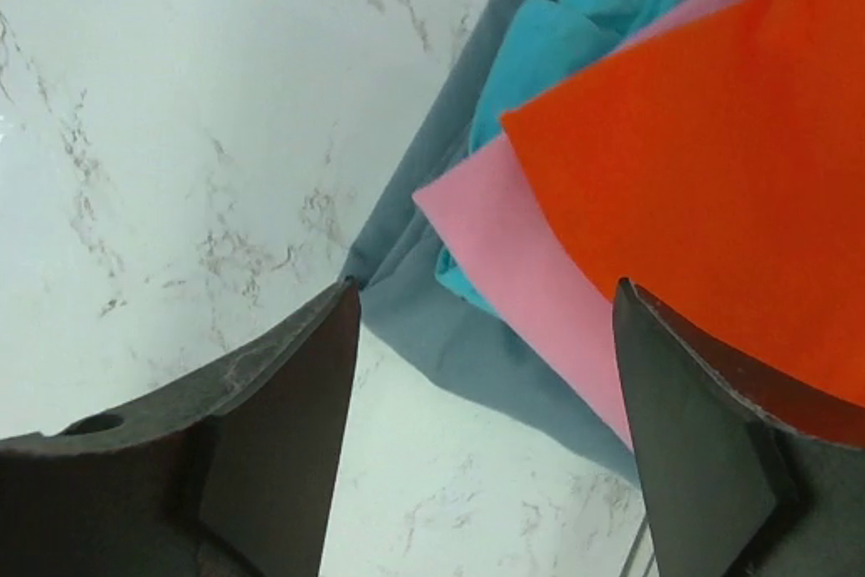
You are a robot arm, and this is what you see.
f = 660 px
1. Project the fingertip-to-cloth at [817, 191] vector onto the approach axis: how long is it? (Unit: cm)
8.1 cm
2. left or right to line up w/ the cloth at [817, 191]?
right
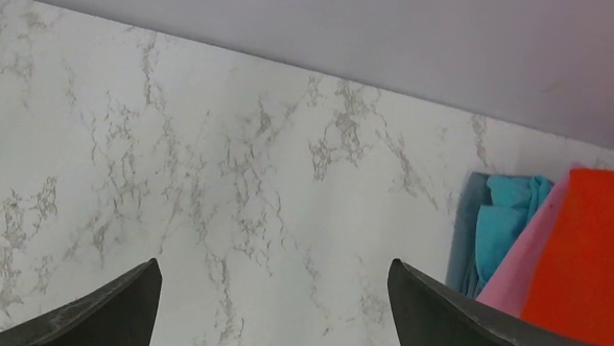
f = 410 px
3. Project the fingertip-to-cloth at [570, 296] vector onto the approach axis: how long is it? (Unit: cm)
8.8 cm
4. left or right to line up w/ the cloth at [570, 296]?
right
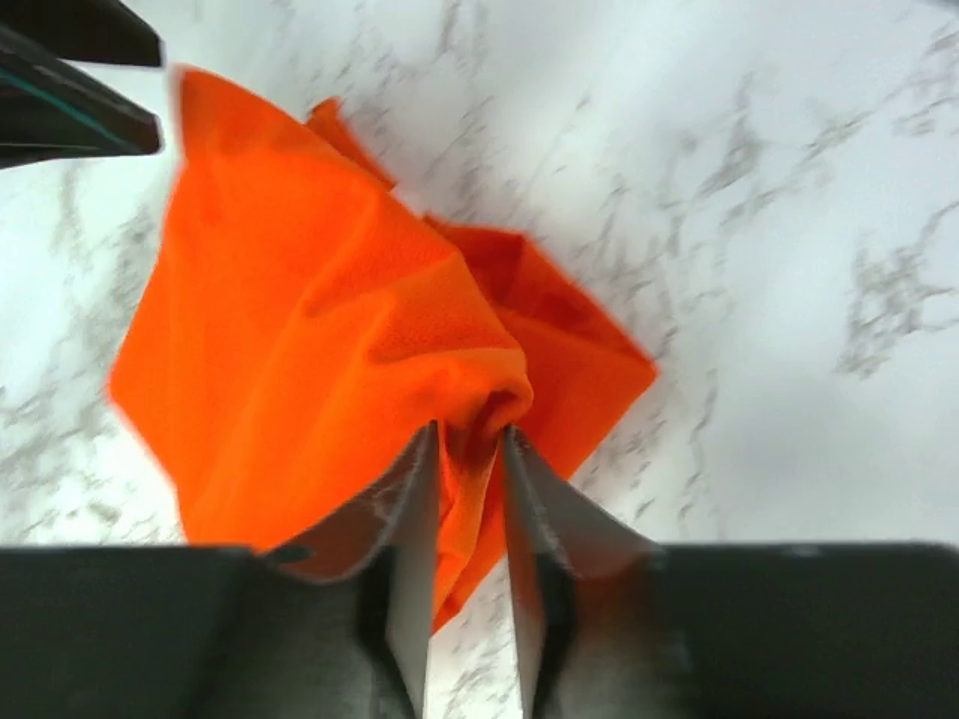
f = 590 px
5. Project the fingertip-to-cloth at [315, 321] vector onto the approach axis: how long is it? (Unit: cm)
3.2 cm
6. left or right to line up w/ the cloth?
left
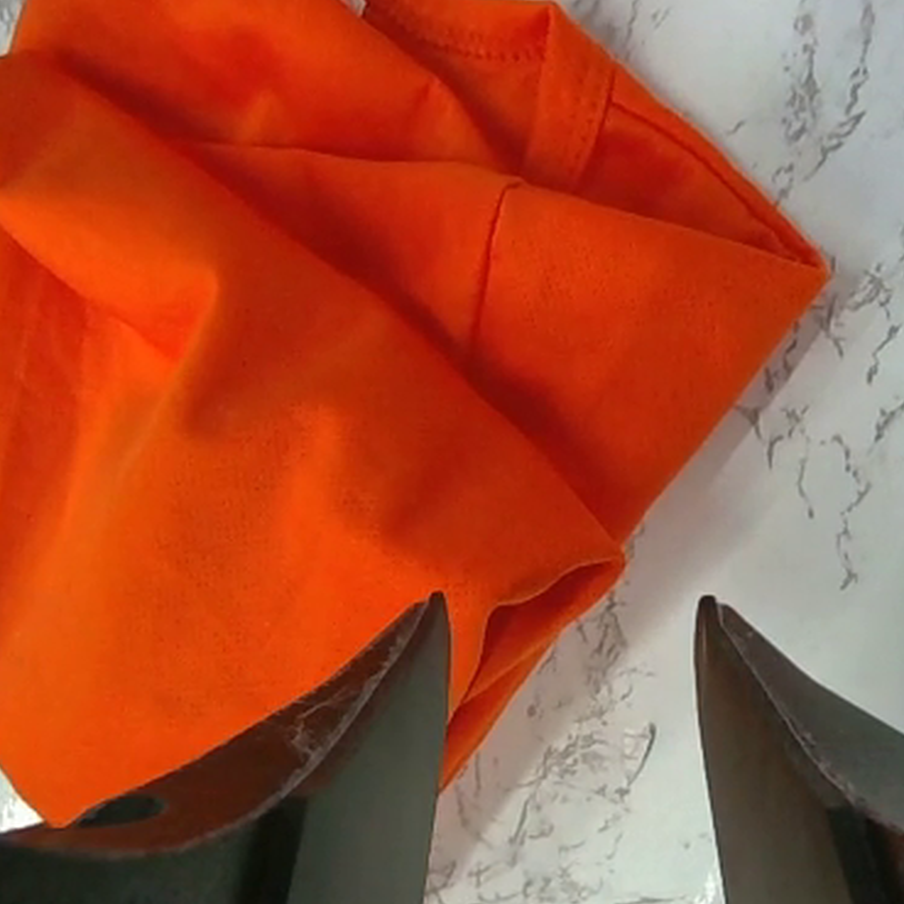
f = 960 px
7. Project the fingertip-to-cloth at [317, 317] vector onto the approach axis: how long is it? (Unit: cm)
7.0 cm
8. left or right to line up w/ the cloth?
left
